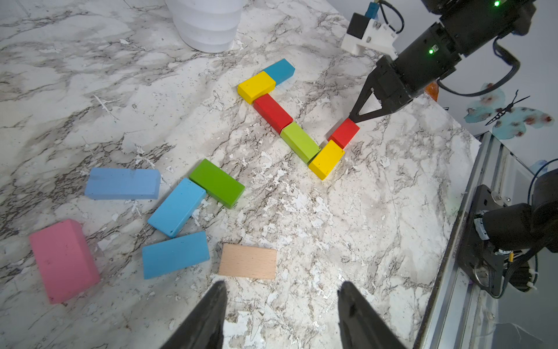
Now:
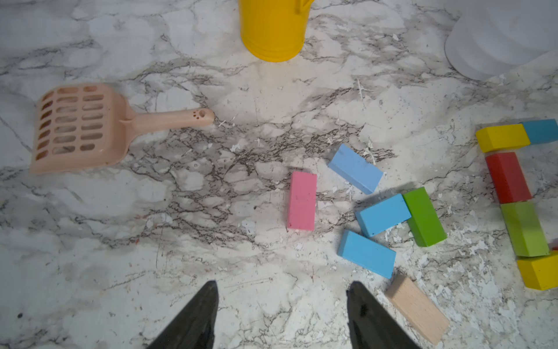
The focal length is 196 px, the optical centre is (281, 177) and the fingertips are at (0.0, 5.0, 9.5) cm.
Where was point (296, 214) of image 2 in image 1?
[57, 281]
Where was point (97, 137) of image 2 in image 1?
out of view
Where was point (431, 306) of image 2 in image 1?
[257, 251]
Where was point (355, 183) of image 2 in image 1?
[135, 197]
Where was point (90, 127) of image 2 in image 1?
out of view
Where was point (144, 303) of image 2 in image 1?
out of view
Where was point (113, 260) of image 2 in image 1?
out of view
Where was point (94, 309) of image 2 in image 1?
out of view
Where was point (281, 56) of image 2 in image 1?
out of view
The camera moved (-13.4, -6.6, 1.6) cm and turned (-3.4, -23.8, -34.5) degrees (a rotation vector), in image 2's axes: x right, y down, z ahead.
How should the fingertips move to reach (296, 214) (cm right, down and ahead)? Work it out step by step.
Same point in image 1: (57, 281)
Lens distortion: small
Corrected for the turn = (57, 281) rotated by (3.4, 23.8, 34.5) degrees = (179, 158)
Parallax in x = 179 - 296 = -117 px
Pixels from centre = 179 - 281 = -102 px
Depth = (focal length × move right - pixels from centre × move ahead) / parallax = (196 × (-13.4) - (-102) × 1.6) / (-117) = (-2626.4 - (-163.2)) / (-117) = -2463.2 / (-117) = 21.1 cm
Right of the camera ≈ 1.6 cm
Down from the camera ≈ 3.7 cm
Offset = (right, down, depth) - fingertips = (1.6, 3.7, 21.1) - (0.0, 5.0, 9.5) = (1.6, -1.3, 11.6) cm
Between the fingers? no
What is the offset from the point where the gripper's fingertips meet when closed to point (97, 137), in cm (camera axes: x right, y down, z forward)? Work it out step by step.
Same point in image 1: out of view, so can't triangulate
Estimated depth ≈ 20.5 cm
Right of the camera ≈ -19.3 cm
Down from the camera ≈ -4.0 cm
Offset = (right, down, depth) - fingertips = (-19.3, -4.0, 20.5) - (0.0, 5.0, 9.5) = (-19.3, -9.0, 11.0) cm
Between the fingers? no
